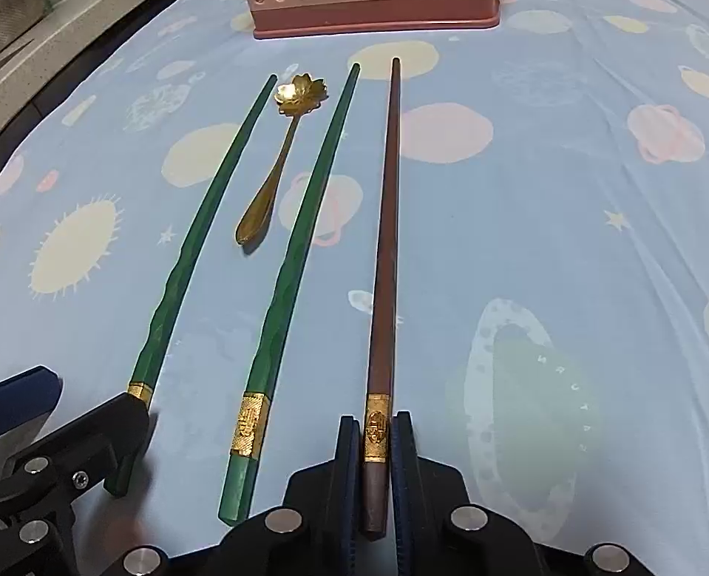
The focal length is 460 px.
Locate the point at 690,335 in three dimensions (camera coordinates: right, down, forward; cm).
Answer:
(10.8, 1.3, 11.9)

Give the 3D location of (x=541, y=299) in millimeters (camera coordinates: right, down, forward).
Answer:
(60, 3, 138)

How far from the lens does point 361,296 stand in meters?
0.153

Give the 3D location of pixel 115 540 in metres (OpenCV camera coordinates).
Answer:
(-0.079, 0.080, 0.117)

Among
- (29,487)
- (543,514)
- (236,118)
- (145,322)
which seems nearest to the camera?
(29,487)

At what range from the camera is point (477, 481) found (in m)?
0.110

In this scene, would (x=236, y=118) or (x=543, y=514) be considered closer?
(x=543, y=514)

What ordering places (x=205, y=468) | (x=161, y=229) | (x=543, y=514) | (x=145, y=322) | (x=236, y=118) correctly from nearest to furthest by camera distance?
(x=543, y=514), (x=205, y=468), (x=145, y=322), (x=161, y=229), (x=236, y=118)

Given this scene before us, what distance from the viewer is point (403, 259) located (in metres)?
0.158

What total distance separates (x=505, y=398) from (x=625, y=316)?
1.95 inches

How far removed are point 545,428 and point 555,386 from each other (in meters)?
0.013

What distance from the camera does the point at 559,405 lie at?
0.385ft

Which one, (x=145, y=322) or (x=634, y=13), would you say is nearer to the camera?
(x=145, y=322)

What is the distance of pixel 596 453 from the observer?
0.107 metres

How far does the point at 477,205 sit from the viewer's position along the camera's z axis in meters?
0.167

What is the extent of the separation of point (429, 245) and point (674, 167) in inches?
4.71

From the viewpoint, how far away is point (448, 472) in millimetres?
90

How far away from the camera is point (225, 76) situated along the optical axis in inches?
11.07

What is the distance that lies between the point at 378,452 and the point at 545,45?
25.2 centimetres

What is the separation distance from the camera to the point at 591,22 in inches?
9.92

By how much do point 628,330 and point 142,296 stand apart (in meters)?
0.181

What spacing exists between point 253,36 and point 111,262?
22.8 centimetres

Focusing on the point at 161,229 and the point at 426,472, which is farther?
the point at 161,229
